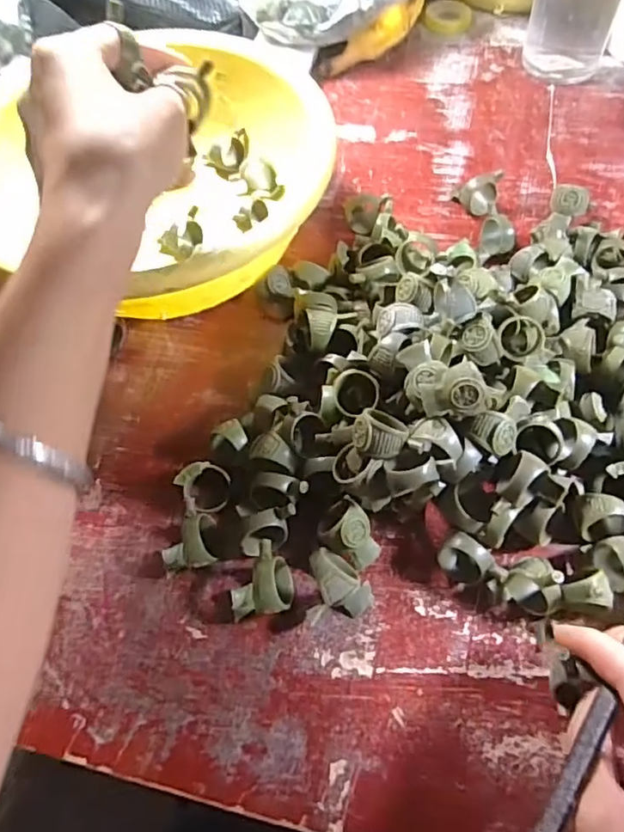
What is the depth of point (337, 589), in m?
0.266
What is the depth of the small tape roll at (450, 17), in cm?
54.1
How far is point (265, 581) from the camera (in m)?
0.270
